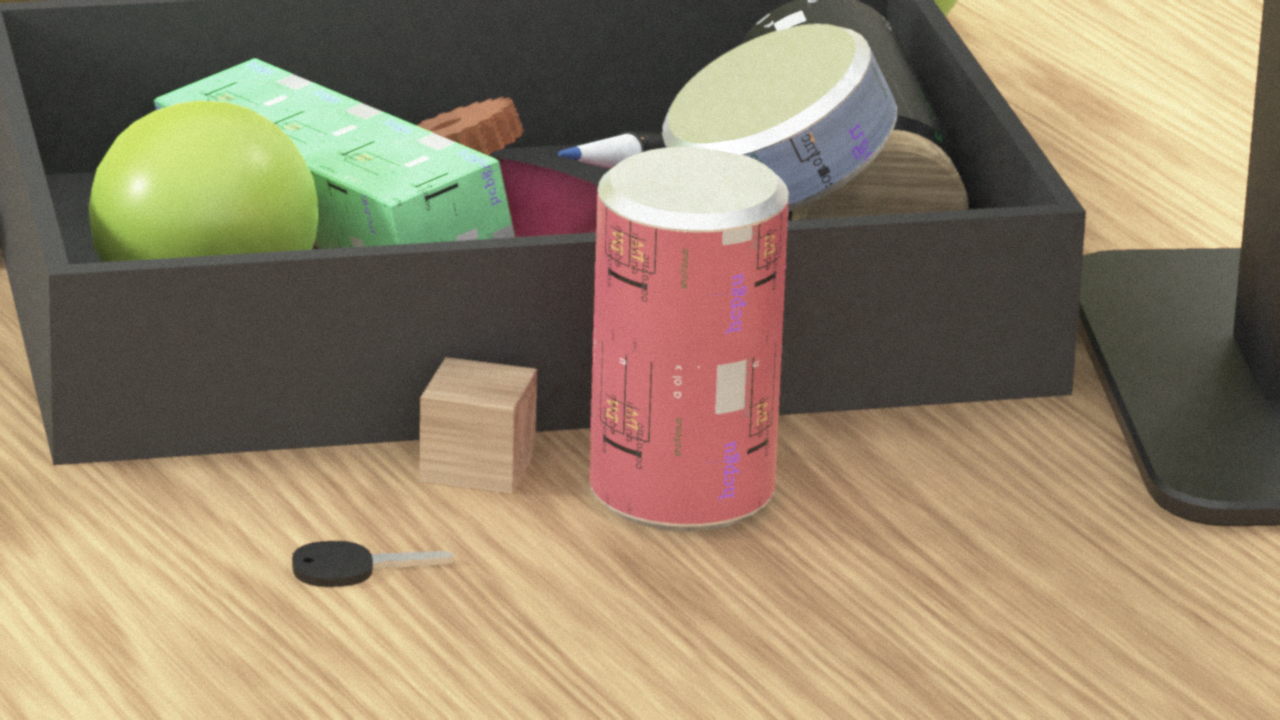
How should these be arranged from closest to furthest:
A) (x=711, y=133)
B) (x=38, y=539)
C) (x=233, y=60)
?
(x=38, y=539)
(x=711, y=133)
(x=233, y=60)

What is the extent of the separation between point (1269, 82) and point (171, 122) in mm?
401

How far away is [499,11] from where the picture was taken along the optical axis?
2011mm

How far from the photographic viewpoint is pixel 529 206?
1961mm

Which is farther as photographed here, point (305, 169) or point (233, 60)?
point (233, 60)

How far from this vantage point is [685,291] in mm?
1699

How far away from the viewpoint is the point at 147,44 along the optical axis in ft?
6.512

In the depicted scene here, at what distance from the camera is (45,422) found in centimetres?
179.5

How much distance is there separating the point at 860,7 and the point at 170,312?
14.12 inches

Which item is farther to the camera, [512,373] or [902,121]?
[902,121]

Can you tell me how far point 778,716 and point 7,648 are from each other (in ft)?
0.847

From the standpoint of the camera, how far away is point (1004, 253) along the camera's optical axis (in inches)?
71.65

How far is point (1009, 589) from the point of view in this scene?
171.2cm

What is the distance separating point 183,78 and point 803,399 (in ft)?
1.055

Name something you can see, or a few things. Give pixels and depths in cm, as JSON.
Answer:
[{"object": "block", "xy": [478, 425], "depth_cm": 175.6}]

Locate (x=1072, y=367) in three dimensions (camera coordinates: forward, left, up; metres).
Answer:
(1.847, -0.161, -0.003)

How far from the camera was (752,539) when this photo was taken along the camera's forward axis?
1740 mm

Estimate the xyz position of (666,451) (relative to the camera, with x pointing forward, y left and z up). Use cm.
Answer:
(172.6, -0.9, -3.2)
